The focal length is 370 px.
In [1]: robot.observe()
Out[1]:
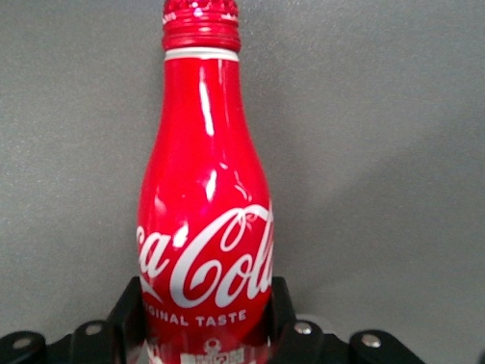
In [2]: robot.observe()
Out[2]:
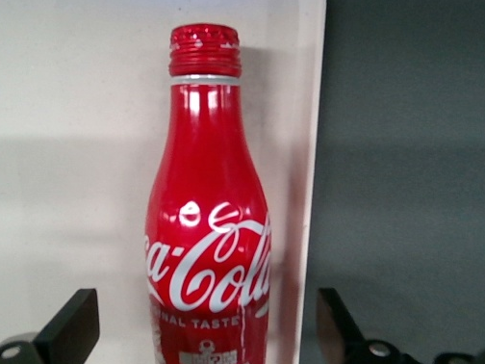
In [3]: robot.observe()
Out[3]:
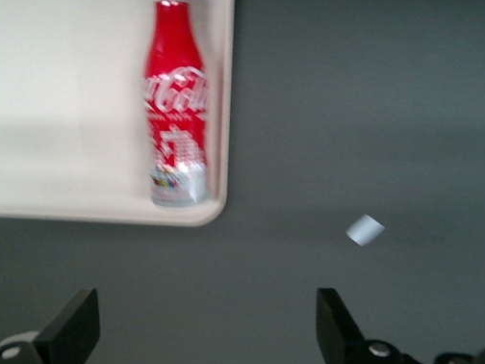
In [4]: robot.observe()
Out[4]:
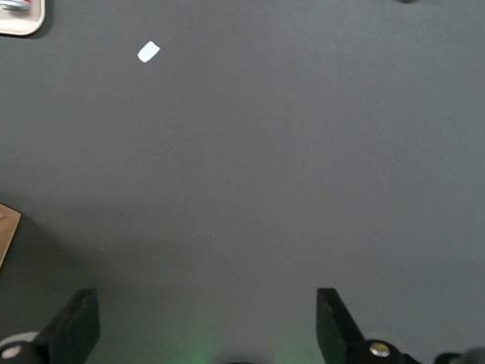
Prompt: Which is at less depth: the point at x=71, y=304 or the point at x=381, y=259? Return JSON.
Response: {"result": "point at x=71, y=304"}

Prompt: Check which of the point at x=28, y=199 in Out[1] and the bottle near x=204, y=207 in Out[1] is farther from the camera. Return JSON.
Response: {"result": "point at x=28, y=199 in Out[1]"}

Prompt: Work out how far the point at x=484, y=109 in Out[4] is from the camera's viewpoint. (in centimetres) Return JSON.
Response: {"result_cm": 56.9}

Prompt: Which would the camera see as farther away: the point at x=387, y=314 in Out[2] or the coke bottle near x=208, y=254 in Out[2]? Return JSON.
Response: {"result": "point at x=387, y=314 in Out[2]"}

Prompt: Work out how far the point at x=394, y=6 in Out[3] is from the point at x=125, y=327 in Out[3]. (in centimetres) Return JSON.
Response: {"result_cm": 41.3}

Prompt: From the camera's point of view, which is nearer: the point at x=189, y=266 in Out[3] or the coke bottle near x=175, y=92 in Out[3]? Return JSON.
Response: {"result": "coke bottle near x=175, y=92 in Out[3]"}

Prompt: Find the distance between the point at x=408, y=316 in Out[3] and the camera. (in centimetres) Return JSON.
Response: {"result_cm": 40.6}

